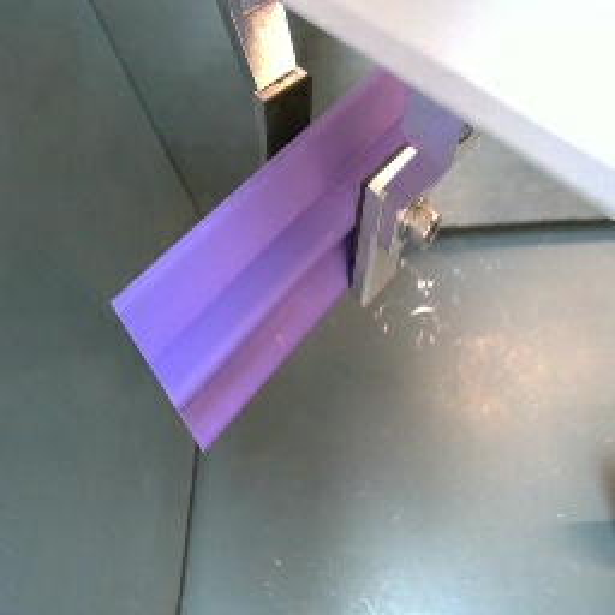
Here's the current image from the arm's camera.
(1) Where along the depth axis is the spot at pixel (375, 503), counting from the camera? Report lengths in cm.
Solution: 18.5 cm
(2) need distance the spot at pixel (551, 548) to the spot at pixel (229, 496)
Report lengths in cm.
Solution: 15.4 cm
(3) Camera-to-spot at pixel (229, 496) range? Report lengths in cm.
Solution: 18.9 cm
